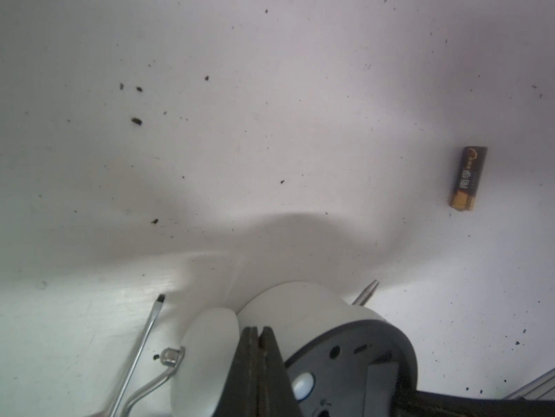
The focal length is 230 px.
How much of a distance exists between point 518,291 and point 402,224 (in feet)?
0.830

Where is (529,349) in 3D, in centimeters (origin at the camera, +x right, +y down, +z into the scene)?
(37.6, 19.8, 38.3)

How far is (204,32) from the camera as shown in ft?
0.340

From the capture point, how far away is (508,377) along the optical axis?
37.0cm

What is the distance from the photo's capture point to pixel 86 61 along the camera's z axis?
0.287 ft

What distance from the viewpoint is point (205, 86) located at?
10.8 centimetres

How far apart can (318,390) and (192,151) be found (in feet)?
0.395

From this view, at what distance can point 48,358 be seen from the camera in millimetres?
102

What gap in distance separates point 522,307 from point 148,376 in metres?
0.449

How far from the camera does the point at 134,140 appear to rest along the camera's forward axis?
100mm

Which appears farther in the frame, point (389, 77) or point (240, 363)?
point (389, 77)

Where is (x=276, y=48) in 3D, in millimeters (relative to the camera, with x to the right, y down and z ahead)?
(-1, -77, 119)

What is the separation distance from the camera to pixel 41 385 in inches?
4.07

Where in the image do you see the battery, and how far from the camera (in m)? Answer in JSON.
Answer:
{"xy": [468, 178], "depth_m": 0.202}

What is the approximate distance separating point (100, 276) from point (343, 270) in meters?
0.149

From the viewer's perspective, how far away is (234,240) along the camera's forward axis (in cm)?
13.1

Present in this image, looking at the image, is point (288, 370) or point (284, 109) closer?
point (288, 370)
